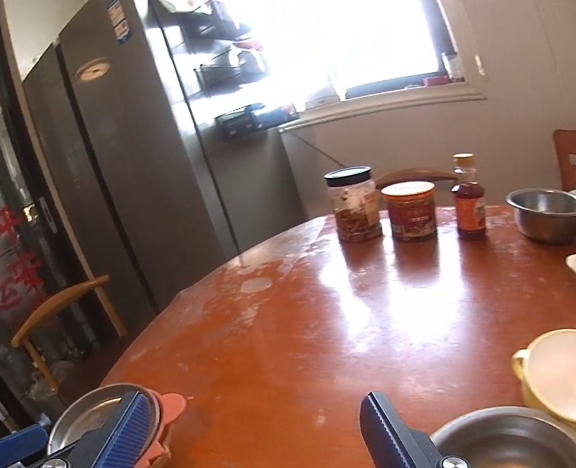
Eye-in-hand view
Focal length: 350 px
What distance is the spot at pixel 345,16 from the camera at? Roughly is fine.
The camera is 132 centimeters from the spot at pixel 345,16.

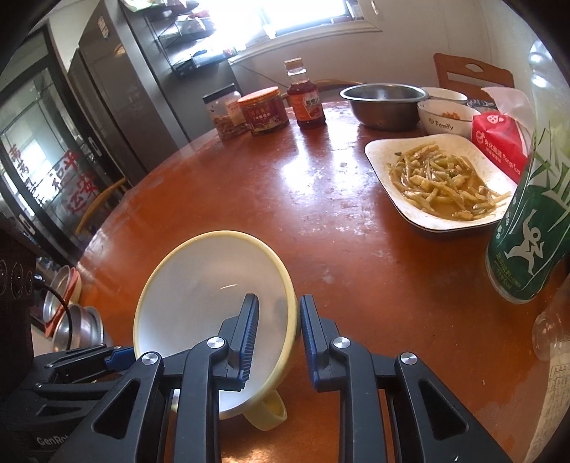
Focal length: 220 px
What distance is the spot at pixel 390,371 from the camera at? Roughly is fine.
The camera is 6 centimeters from the spot at pixel 390,371.

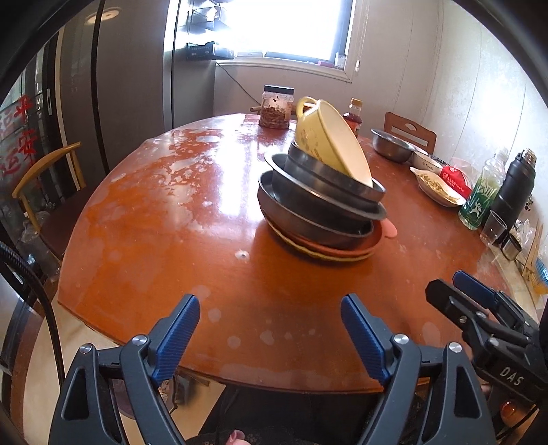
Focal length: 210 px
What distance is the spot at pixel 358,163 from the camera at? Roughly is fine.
The camera is 23 centimeters from the spot at pixel 358,163.

